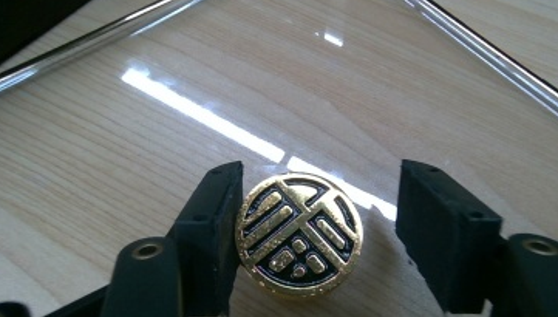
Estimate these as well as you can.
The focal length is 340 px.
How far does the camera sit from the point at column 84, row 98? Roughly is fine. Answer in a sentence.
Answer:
Looking through the camera, the point at column 84, row 98 is about 6 inches away.
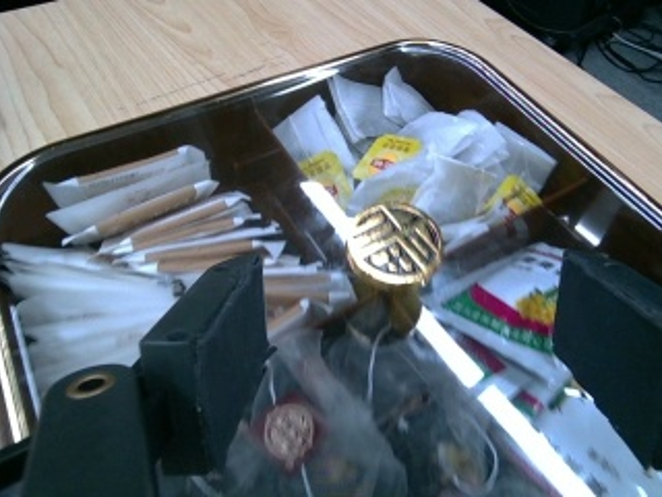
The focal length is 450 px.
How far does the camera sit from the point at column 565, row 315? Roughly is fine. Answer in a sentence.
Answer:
Looking through the camera, the point at column 565, row 315 is about 4 inches away.
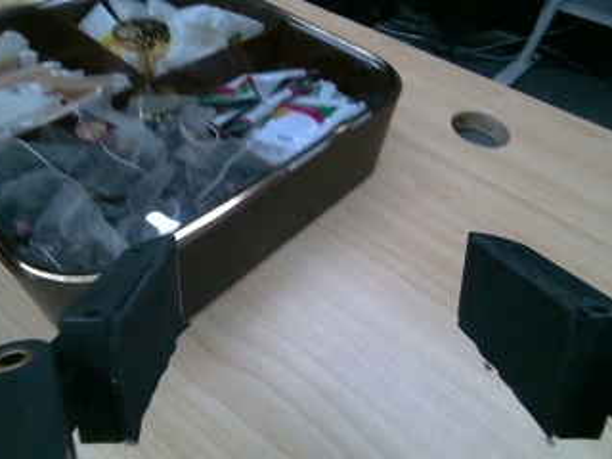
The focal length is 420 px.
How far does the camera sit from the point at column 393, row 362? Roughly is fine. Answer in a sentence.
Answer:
Looking through the camera, the point at column 393, row 362 is about 9 inches away.
